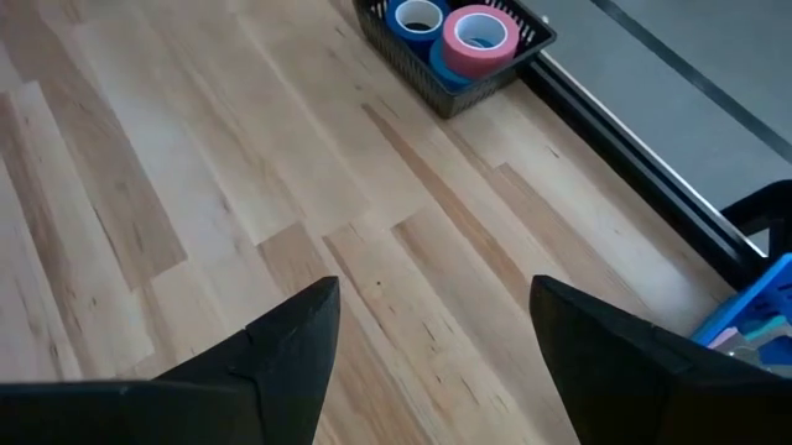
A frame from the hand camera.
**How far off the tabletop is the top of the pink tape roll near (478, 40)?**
It reaches 5 centimeters.

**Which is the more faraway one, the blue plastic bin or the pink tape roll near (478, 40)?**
It's the pink tape roll.

